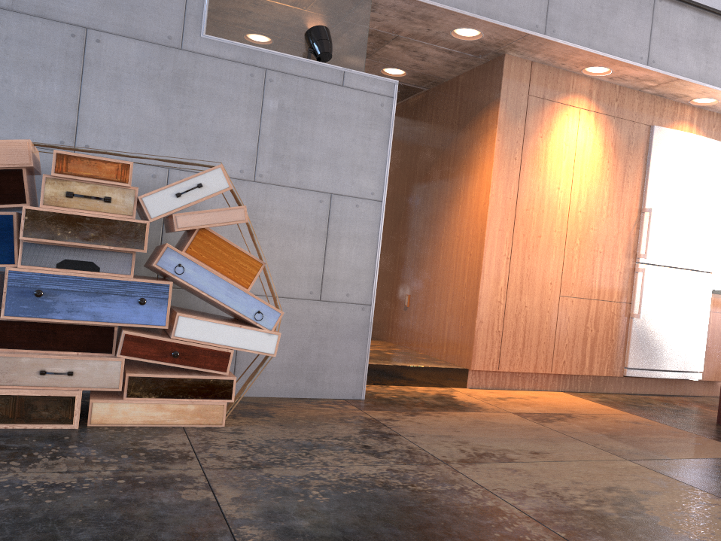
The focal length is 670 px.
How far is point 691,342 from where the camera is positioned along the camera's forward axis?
240 inches

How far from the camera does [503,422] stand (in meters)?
4.13

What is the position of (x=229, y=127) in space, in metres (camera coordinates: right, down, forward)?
(-0.79, -0.86, 4.09)

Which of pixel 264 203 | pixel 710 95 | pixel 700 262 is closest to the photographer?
pixel 264 203

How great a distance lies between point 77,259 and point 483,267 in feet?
10.3

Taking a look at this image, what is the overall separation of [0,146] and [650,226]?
5.01 m

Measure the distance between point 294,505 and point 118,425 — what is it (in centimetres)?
124

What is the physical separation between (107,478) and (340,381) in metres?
2.09

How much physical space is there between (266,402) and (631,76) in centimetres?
399

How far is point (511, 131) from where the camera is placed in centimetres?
537

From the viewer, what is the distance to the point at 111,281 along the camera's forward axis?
3.19 metres

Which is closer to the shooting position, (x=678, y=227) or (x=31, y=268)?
(x=31, y=268)

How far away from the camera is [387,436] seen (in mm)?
3495

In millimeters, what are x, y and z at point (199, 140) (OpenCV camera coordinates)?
(-951, -771, 4029)

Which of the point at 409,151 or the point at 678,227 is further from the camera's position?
the point at 409,151

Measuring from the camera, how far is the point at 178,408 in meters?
3.29

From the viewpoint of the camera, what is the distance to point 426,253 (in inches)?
247

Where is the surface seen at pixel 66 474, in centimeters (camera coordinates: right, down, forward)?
(-106, 74, 246)

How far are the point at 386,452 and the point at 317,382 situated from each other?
125cm

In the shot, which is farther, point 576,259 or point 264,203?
point 576,259

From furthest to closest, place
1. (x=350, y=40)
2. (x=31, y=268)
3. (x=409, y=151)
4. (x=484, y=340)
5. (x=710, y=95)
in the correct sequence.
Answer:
(x=409, y=151), (x=710, y=95), (x=484, y=340), (x=350, y=40), (x=31, y=268)

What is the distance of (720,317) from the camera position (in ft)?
20.7

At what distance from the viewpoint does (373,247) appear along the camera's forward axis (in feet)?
14.6
